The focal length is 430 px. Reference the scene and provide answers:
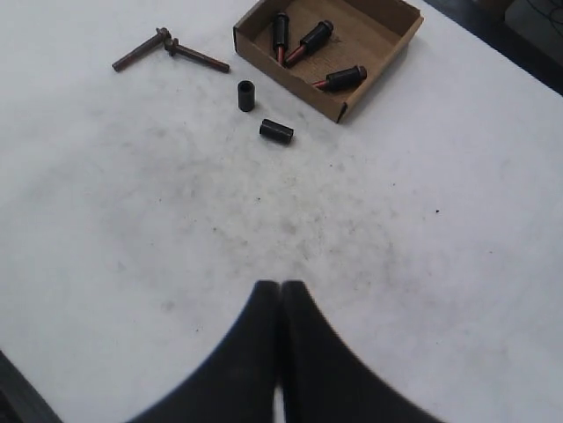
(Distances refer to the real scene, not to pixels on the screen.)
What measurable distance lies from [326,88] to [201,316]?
27.5cm

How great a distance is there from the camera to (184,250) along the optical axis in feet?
1.362

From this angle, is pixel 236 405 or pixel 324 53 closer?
pixel 236 405

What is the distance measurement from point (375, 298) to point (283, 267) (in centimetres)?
9.1

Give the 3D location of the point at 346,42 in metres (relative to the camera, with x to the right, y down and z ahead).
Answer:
(0.076, -0.178, 0.515)

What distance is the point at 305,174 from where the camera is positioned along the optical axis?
452 millimetres

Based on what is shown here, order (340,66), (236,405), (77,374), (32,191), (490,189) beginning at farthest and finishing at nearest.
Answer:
(340,66), (490,189), (32,191), (77,374), (236,405)

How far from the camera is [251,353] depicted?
0.261ft

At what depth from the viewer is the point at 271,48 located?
503 millimetres

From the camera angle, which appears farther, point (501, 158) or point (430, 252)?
point (501, 158)

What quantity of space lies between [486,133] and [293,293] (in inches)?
17.62

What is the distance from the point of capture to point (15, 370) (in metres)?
0.370

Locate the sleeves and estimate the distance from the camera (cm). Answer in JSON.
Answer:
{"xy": [275, 131], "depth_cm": 45.1}

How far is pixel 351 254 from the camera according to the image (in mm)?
424

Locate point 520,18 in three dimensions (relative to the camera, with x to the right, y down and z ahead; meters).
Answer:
(0.830, -0.606, 1.514)

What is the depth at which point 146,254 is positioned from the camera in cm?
41.2

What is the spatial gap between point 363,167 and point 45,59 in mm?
371

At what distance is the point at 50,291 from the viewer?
395 millimetres
